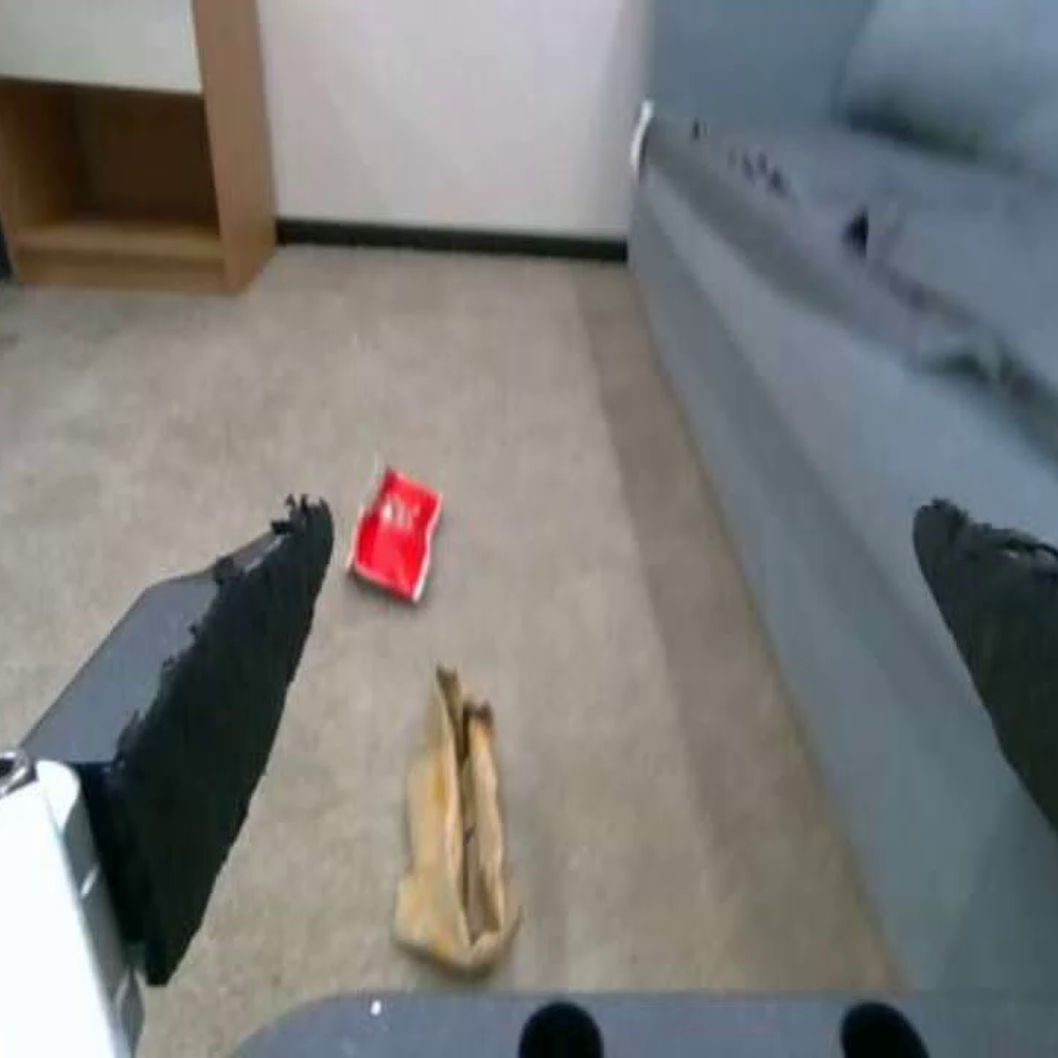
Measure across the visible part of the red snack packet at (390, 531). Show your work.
Real span ≈ 8.5 cm
Opposite edges: (357, 522), (431, 543)
Span in pixels = √((431 - 357)² + (543 - 522)²) = 77 px
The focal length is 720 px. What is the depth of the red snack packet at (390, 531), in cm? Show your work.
Distance = focal length × real span / span in pixels = 720 × 8.5 / 77 = 79.5 cm
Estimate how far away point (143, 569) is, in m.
0.752
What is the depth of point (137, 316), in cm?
125.7
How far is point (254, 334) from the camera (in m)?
1.246
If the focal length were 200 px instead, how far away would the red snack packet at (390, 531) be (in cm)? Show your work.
Distance = focal length × real span / span in pixels = 200 × 8.5 / 77 = 22.1 cm
